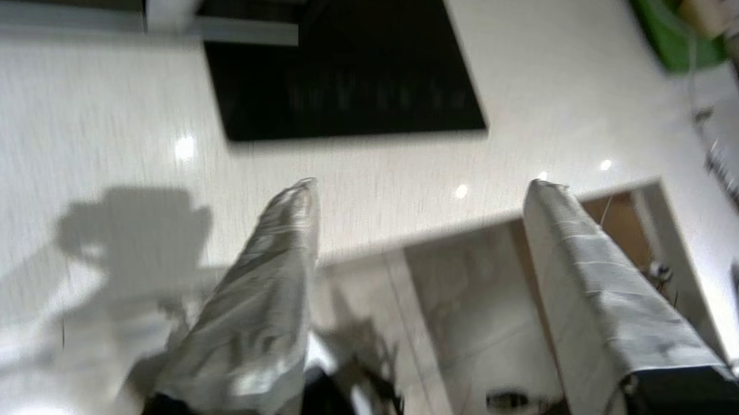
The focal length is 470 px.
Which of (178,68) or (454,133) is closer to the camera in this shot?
(178,68)

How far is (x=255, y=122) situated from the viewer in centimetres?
39.6

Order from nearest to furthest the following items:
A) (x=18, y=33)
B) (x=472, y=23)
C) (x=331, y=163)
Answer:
(x=18, y=33)
(x=331, y=163)
(x=472, y=23)

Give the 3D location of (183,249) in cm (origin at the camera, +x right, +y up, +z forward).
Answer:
(-13.3, -3.1, 33.9)

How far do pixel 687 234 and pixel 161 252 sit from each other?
0.711m

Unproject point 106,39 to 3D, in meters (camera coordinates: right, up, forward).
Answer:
(-0.194, 0.124, 0.354)

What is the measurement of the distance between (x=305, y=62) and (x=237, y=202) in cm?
15.0

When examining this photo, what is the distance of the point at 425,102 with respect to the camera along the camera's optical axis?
1.641 ft

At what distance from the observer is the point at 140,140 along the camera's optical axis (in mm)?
345

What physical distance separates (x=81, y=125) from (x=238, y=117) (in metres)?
0.111

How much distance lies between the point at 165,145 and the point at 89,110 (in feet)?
0.175

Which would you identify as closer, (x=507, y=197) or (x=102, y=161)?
(x=102, y=161)

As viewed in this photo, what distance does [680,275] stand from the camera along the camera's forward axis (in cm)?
68.5

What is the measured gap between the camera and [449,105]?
0.519m

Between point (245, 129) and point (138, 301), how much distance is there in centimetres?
15.5

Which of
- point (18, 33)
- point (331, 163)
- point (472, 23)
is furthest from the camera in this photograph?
point (472, 23)

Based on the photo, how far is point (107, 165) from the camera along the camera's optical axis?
329 millimetres

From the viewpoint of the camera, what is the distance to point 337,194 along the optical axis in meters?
0.418

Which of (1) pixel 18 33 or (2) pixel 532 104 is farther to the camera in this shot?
(2) pixel 532 104

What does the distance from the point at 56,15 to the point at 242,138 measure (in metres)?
0.143

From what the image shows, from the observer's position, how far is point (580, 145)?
652mm

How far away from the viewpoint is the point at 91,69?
0.342 metres

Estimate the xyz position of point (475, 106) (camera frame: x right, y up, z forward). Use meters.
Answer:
(0.121, 0.115, 0.543)
